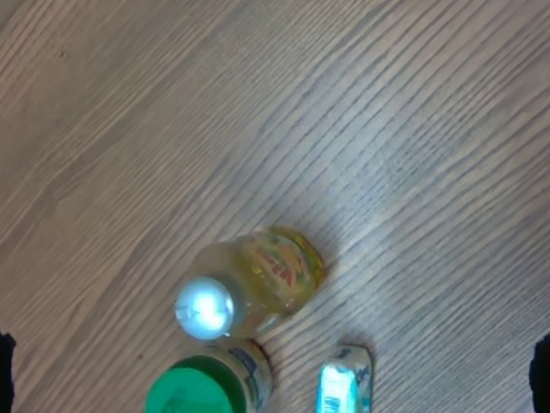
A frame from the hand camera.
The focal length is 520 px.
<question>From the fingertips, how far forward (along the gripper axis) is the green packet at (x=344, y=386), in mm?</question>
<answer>About 181 millimetres.</answer>
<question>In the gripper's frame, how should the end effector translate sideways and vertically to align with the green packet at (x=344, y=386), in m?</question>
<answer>Right by 0.039 metres, then down by 0.204 metres.</answer>
